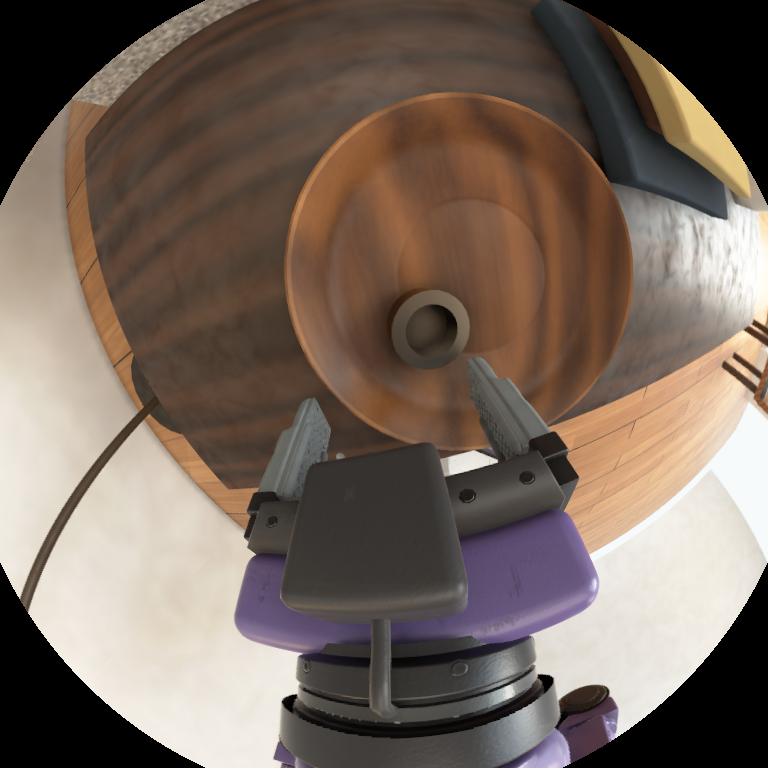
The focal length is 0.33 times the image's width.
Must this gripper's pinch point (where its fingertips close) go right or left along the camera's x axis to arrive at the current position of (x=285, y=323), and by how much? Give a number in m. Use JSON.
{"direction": "left", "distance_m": 0.075}

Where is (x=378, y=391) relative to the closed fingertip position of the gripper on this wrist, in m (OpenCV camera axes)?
(-0.010, -0.003, 0.006)

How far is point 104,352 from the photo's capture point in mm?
563

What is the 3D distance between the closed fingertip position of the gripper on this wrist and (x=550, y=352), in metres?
0.125

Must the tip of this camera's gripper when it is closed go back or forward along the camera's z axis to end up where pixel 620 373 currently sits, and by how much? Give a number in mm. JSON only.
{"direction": "forward", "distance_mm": 34}

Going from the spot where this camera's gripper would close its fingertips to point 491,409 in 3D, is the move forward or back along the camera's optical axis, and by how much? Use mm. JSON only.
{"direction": "back", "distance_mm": 53}

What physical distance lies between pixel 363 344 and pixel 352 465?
11.3 cm

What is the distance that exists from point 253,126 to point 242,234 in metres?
0.083

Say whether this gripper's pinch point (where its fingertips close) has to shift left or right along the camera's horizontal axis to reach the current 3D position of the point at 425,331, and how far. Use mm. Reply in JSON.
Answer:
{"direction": "right", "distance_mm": 21}

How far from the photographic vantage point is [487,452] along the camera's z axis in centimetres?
56.8

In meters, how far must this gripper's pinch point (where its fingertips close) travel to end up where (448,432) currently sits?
0.048

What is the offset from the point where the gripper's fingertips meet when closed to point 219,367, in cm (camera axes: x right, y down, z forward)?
(-14.3, -2.2, 2.4)

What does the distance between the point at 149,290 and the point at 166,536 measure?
112.3 cm

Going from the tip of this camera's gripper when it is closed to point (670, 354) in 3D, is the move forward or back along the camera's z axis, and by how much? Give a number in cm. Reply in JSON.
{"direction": "forward", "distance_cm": 2.1}

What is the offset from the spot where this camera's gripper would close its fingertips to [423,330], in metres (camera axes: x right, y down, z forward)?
(0.019, -0.043, 0.003)

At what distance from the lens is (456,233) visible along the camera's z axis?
132 millimetres

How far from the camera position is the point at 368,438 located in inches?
8.69

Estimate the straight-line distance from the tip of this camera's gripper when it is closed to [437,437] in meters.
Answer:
0.043

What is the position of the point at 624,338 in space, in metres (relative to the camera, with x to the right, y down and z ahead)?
(0.240, -0.045, 0.172)

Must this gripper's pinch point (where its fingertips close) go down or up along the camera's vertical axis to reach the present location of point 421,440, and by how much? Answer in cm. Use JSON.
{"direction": "down", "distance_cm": 2.9}
